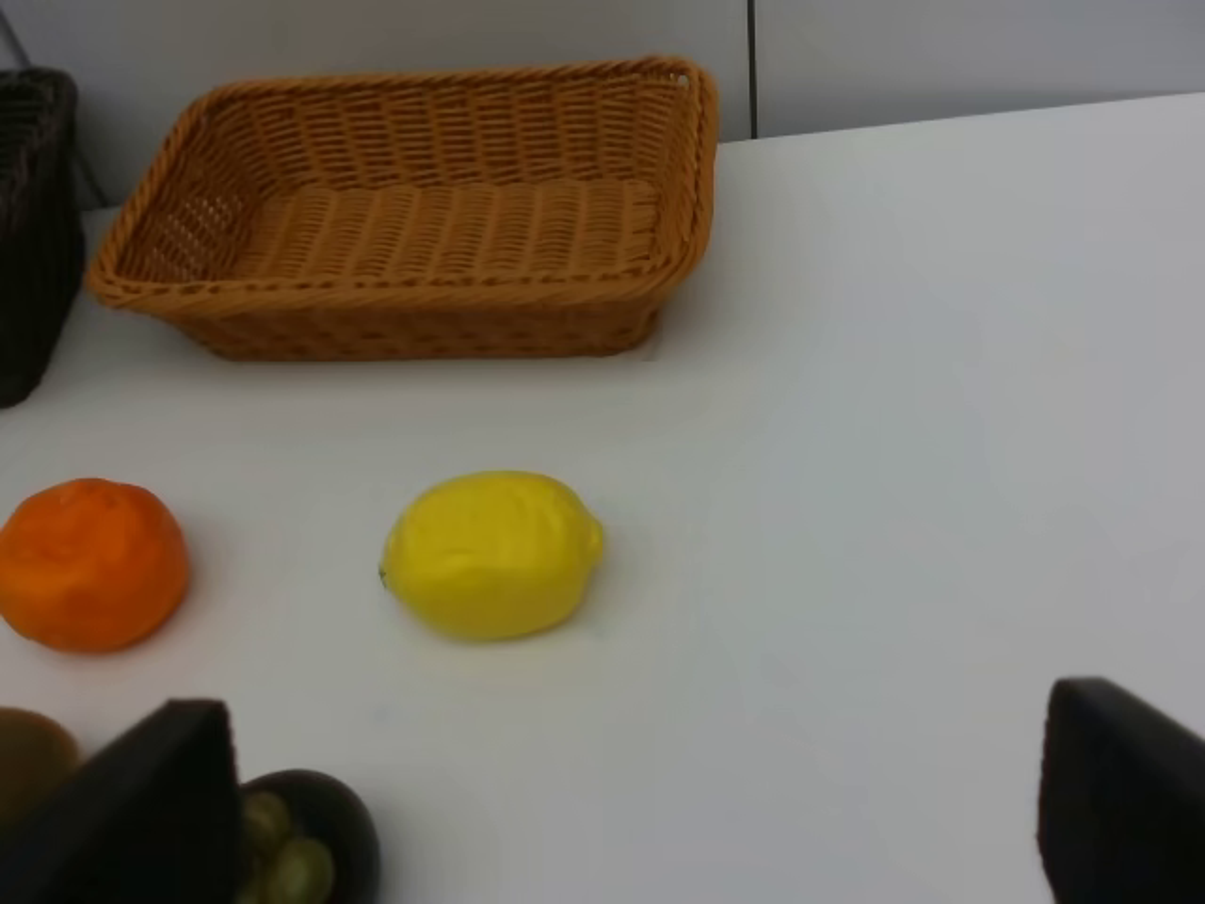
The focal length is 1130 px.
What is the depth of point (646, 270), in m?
0.51
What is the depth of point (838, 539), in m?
0.46
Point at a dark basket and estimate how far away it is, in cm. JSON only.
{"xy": [32, 208], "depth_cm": 57.2}
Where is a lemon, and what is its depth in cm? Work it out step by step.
Position in the image: (496, 554)
Edges: (385, 556), (603, 556)
Span in pixels = 603 - 385 = 218 px
Actual span ≈ 8.5 cm
Distance from the camera = focal length · actual span / span in pixels = 1130 · 8.5 / 218 = 44.1 cm
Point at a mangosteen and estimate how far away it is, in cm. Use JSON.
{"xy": [302, 839], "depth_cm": 35.2}
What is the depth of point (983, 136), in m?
0.64
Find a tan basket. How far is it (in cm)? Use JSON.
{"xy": [396, 302], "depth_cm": 49.9}
